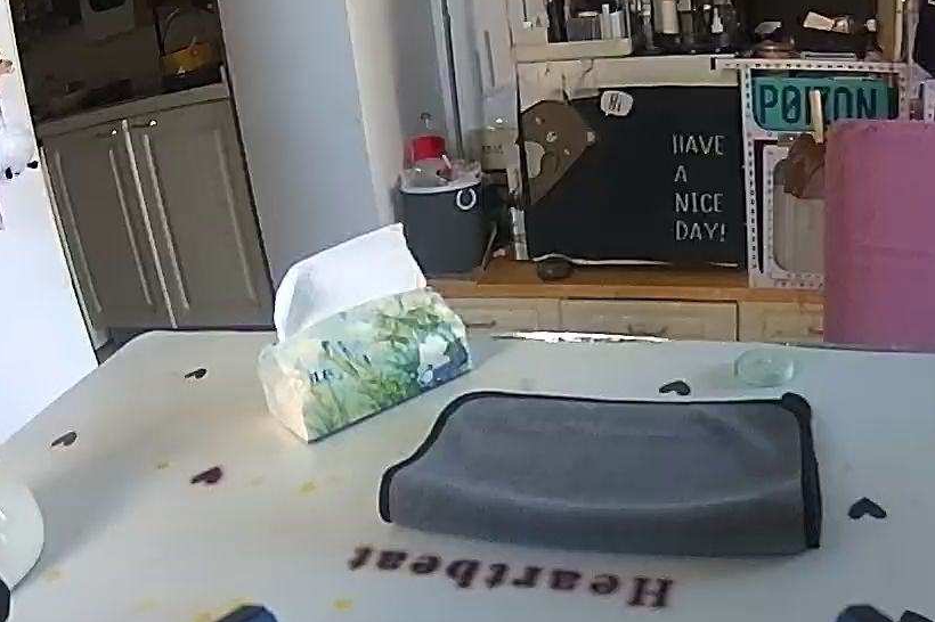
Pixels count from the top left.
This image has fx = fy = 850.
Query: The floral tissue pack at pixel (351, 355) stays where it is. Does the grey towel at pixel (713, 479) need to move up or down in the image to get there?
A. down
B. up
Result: B
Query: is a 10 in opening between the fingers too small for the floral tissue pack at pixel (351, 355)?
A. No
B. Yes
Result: A
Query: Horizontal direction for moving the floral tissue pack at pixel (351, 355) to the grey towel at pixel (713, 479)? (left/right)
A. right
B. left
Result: A
